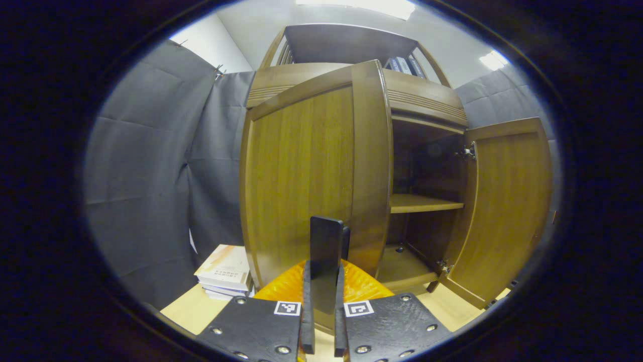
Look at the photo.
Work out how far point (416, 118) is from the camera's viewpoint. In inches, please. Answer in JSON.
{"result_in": 13}
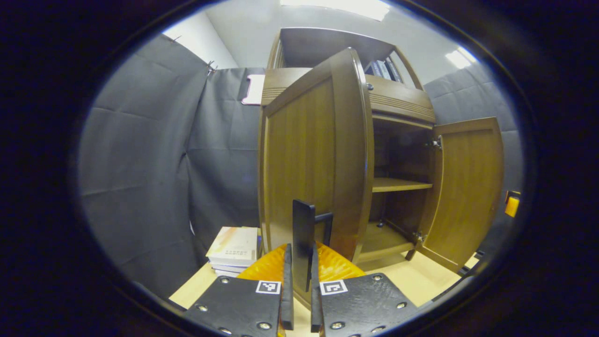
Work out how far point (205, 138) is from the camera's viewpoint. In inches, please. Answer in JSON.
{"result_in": 34}
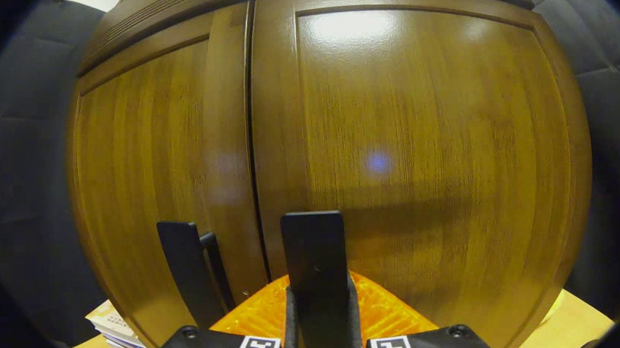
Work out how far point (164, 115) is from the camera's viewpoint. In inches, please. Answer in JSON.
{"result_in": 6}
